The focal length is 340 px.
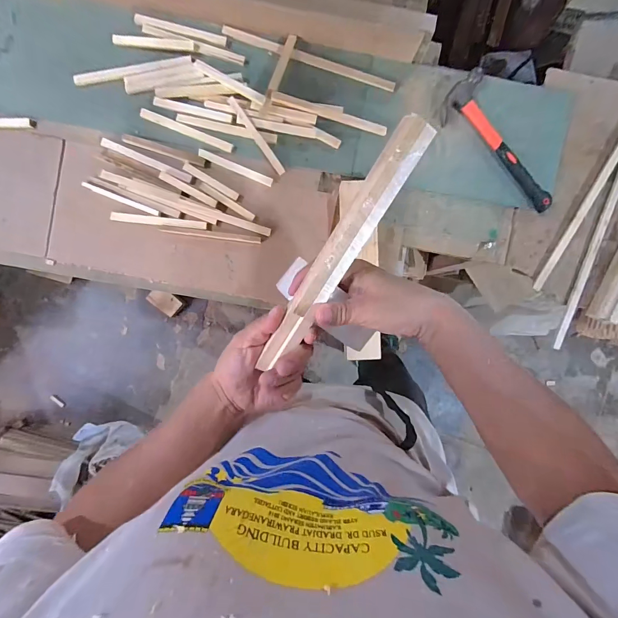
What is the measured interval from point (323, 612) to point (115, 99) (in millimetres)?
741

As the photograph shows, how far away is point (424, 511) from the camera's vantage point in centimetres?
25.8

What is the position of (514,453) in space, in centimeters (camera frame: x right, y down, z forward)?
(19.0, 13.4, 31.7)

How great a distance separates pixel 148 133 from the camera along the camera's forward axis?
1.952 ft

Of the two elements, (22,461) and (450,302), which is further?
(22,461)

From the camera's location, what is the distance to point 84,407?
1448 mm

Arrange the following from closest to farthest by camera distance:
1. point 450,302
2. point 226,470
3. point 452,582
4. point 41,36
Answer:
point 452,582
point 226,470
point 450,302
point 41,36

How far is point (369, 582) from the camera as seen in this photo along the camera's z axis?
19.4 centimetres

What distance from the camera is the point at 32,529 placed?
30.6 cm

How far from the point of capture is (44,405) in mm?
1413

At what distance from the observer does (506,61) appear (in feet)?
3.511

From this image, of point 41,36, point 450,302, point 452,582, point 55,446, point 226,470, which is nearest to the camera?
point 452,582

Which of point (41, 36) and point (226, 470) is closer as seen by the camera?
point (226, 470)

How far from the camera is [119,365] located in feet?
4.766

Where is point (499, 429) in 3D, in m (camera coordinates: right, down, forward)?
(0.181, 0.114, 0.324)

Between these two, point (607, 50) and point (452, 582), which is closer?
point (452, 582)

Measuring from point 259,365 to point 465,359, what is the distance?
0.681 ft

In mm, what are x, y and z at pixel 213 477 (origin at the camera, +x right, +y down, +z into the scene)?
(-77, 136, 276)

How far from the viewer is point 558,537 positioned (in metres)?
0.258

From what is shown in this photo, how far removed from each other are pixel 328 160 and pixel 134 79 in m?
0.359

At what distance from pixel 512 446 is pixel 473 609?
174 mm

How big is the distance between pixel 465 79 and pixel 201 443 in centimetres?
72.4

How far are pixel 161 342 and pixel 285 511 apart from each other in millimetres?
1286
